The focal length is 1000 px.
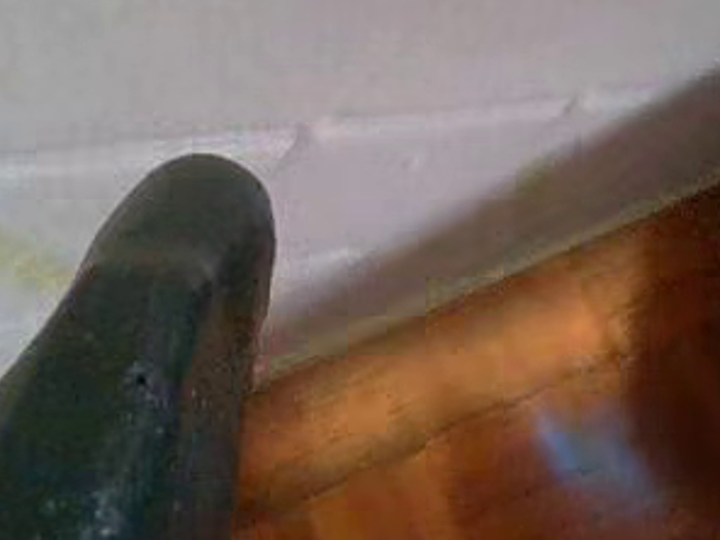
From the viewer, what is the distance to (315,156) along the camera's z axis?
0.274 meters

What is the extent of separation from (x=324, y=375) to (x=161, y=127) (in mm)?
421

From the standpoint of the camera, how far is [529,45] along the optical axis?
0.260 m

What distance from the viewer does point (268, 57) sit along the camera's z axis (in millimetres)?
211

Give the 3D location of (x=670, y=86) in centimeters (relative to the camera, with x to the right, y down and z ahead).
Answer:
(11.2, -6.6, 34.7)

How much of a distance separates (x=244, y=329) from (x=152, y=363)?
1.9cm

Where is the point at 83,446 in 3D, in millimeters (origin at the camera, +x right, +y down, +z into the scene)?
(-17, 11, 63)

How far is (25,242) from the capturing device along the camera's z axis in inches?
10.06

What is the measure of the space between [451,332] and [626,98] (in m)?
0.304

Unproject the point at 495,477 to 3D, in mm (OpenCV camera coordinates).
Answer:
(83, 125, 616)

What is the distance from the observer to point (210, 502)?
0.076m

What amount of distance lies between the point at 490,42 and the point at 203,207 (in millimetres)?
173

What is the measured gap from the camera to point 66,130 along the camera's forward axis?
0.686 ft

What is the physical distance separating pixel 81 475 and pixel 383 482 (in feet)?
1.876

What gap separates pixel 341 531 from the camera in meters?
0.620

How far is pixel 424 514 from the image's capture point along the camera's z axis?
0.618 m

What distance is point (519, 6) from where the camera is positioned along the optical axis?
0.769 ft
